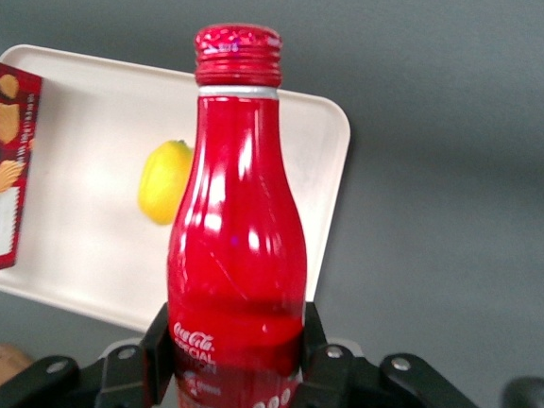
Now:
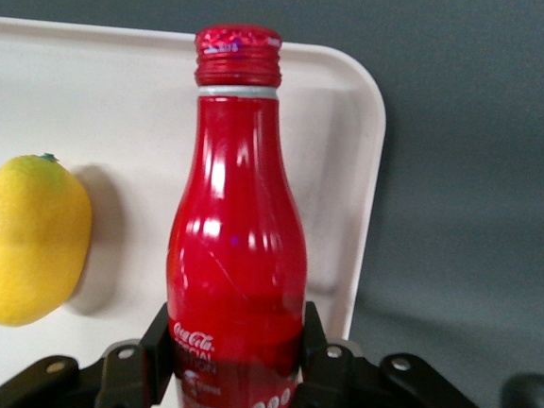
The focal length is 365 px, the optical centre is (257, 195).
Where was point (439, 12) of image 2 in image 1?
[379, 87]
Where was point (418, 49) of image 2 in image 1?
[368, 105]
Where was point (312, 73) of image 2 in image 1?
[313, 113]
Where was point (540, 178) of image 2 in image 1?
[423, 174]
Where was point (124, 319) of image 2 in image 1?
hidden
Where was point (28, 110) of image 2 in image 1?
[151, 120]
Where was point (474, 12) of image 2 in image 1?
[396, 89]
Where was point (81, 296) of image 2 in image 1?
hidden
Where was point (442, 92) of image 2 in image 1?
[378, 127]
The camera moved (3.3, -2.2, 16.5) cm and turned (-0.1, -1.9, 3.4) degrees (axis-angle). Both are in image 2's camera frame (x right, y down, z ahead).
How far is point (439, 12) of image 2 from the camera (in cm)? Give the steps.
Match in image 1: (379, 87)
Lens distortion: small
Corrected for the turn = (379, 87) rotated by (0.1, 1.9, -3.4) degrees = (386, 78)
Disparity in y = 78 − 12 = 66 px
Pixels from centre = 78 − 195 = -117 px
Depth = (focal length × move down − pixels from centre × move ahead) / disparity = (365 × (-2.2) − (-117) × 16.5) / 66 = (-803 − (-1930.5)) / 66 = 1127.5 / 66 = 17.1 cm
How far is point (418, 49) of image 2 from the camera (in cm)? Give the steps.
Match in image 1: (368, 105)
Lens distortion: small
Corrected for the turn = (368, 105) rotated by (0.1, 1.9, -3.4) degrees = (376, 97)
Disparity in y = 97 − 49 = 48 px
Pixels from centre = 97 − 195 = -98 px
Depth = (focal length × move down − pixels from centre × move ahead) / disparity = (365 × (-2.2) − (-98) × 16.5) / 48 = (-803 − (-1617)) / 48 = 814 / 48 = 17.0 cm
